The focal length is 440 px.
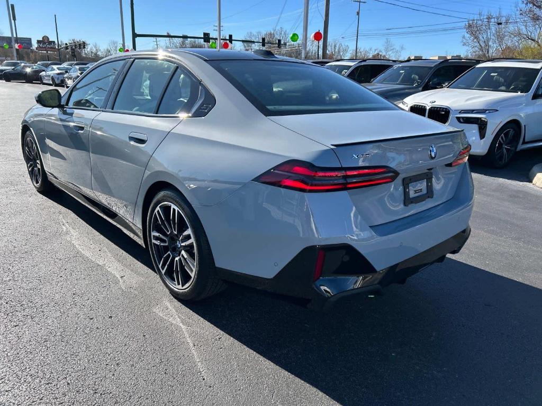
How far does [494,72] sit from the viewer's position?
28.9ft

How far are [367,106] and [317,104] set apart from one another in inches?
16.0

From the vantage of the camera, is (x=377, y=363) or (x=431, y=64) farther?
(x=431, y=64)

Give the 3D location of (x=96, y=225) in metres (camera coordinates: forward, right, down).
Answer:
(4.50, -1.78, 0.23)

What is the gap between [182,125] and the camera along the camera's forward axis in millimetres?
2863

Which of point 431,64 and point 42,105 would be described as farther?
point 431,64

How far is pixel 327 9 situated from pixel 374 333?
1038 inches

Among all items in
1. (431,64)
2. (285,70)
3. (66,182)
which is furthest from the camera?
(431,64)

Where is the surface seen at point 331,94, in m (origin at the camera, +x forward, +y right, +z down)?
(3.21, 0.44, -0.79)

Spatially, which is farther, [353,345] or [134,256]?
[134,256]

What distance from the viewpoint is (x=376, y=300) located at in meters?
3.24

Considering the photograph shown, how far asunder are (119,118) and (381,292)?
2343 mm

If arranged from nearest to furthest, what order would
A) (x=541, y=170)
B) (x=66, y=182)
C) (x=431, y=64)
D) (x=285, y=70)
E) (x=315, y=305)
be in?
(x=315, y=305)
(x=285, y=70)
(x=66, y=182)
(x=541, y=170)
(x=431, y=64)

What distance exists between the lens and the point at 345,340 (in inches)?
108

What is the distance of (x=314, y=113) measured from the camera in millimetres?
2736

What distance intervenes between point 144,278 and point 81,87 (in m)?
2.20

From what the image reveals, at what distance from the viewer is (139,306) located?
3047 millimetres

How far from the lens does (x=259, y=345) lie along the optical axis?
2662 mm

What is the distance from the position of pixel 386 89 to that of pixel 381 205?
29.6 ft

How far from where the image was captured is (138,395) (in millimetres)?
2232

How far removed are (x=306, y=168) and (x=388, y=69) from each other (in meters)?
11.1

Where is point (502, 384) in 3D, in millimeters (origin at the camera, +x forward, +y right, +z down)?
(2400, 1255, 982)

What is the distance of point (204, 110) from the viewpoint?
2.82 metres
